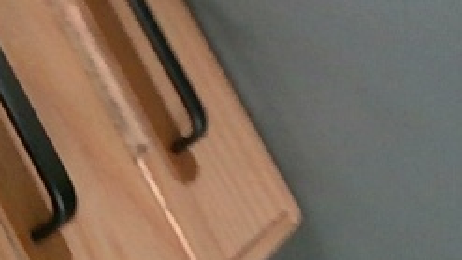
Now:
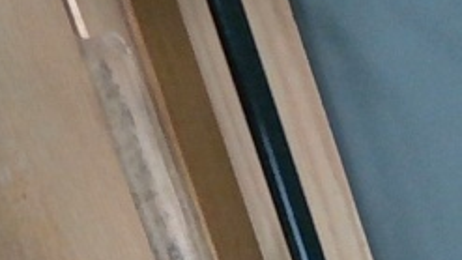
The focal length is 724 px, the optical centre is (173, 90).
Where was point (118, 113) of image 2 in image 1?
[73, 32]
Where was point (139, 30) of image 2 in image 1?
out of view
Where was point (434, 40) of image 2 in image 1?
out of view
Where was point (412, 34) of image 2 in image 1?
out of view
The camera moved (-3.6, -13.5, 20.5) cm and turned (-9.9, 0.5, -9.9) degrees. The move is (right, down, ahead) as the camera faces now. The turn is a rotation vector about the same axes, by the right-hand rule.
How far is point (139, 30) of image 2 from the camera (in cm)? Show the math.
Match in image 1: out of view, so can't triangulate
Depth by eye ~ 24.4 cm
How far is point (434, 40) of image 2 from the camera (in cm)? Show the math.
Match in image 1: out of view, so can't triangulate
Depth by eye ~ 34.2 cm
